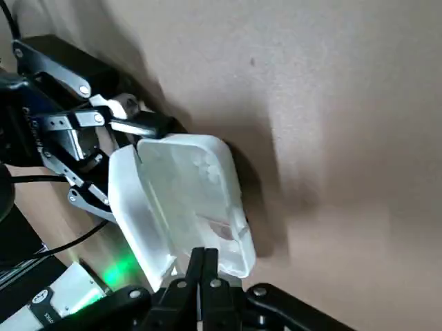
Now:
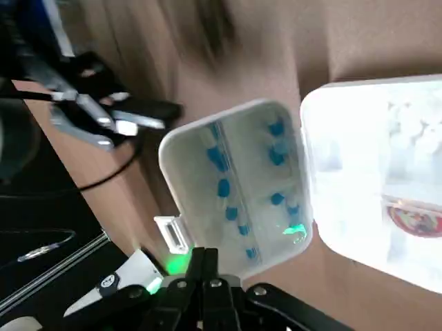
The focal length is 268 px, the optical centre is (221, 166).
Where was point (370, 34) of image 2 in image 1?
[175, 104]
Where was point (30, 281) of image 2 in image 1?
out of view
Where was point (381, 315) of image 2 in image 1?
hidden
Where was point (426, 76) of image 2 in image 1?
[198, 138]
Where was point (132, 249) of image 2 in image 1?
[70, 260]
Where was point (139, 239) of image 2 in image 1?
[77, 252]
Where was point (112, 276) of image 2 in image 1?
[45, 291]
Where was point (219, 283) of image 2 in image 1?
on the gripper
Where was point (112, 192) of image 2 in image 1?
[44, 206]
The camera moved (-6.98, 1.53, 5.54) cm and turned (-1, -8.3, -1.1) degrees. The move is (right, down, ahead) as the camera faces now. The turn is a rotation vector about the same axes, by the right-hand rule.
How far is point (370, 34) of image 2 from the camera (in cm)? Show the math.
Match in image 1: (175, 104)
Lens distortion: small
With the camera's turn undone = (175, 104) rotated by (1, 8.3, 1.1) degrees = (215, 99)
Disparity in x = 215 - 370 = -155 px
Pixels from centre = 215 - 221 = -6 px
Depth = (focal length * move right - pixels from centre * move ahead) / disparity = (268 * (-6.98) - (-6) * 5.54) / (-155) = (-1870.64 - (-33.24)) / (-155) = -1837.4 / (-155) = 11.9 cm
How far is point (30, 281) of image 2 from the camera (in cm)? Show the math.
Match in image 1: out of view, so can't triangulate
Estimated depth ≈ 112.6 cm
